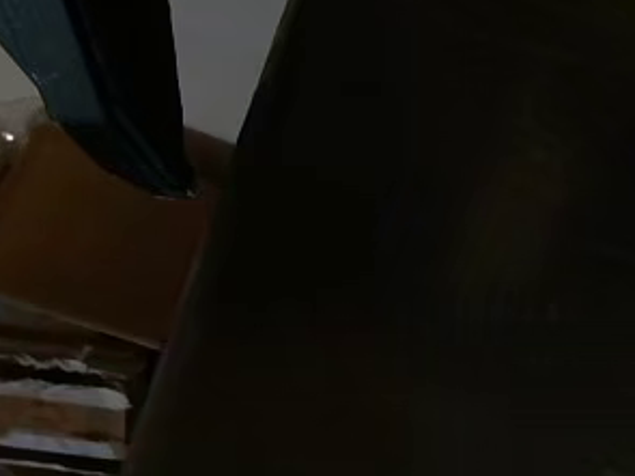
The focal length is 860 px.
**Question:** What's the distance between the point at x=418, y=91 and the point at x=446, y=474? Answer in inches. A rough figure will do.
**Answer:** Straight line: 2 inches.

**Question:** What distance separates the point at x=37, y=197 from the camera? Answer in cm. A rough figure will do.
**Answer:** It's roughly 93 centimeters from the lens.

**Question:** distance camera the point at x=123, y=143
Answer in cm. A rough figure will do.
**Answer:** Estimated at 9 centimeters.

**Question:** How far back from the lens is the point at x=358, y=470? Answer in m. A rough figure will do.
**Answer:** Approximately 0.07 meters.

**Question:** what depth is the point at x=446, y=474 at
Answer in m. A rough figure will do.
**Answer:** Around 0.07 meters.

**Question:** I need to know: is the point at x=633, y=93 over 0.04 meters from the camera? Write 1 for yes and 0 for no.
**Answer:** 1

